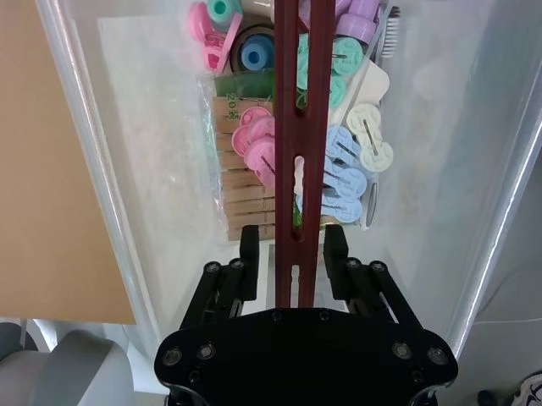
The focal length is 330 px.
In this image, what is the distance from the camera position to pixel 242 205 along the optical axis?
11.92 inches

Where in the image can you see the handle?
(297, 128)

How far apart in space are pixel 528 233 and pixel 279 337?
3.686ft

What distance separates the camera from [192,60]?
26.6 centimetres

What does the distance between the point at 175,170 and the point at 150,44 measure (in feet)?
0.365

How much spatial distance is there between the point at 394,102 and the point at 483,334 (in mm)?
1185

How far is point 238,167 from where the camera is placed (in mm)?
285

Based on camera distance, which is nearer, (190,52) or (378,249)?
(190,52)

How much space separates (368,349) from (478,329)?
1.275 meters

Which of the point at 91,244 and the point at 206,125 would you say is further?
the point at 91,244

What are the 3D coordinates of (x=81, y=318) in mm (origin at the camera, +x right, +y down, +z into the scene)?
(-284, 174, 500)

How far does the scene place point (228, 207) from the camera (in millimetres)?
303

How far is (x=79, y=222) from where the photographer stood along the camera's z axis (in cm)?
41.0

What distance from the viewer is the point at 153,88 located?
0.285m

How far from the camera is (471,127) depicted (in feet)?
0.922

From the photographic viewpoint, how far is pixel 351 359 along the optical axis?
0.346ft

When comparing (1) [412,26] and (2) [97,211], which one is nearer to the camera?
(1) [412,26]

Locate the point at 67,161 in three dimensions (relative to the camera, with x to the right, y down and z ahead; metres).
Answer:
(-0.227, -0.047, 0.370)
